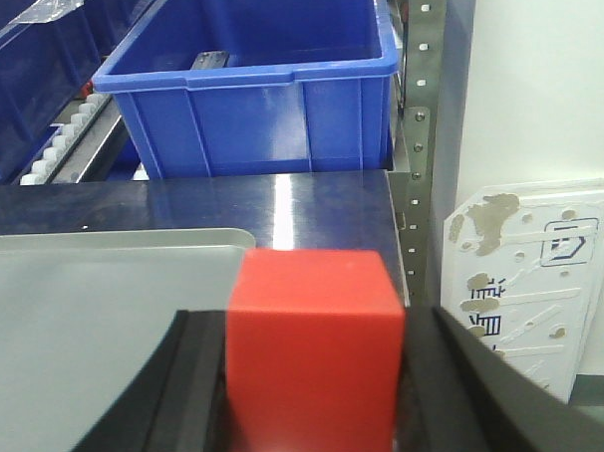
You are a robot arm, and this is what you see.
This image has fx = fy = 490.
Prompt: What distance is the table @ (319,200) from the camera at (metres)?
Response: It's roughly 0.559 metres from the lens.

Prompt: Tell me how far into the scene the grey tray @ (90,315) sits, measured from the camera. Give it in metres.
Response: Looks like 0.430 metres.

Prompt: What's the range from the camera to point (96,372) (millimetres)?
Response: Its depth is about 378 millimetres.

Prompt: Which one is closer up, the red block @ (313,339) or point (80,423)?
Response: That's the red block @ (313,339).

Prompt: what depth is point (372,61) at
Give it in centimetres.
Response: Depth: 52.9 centimetres.

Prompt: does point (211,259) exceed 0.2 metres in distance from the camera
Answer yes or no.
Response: Yes

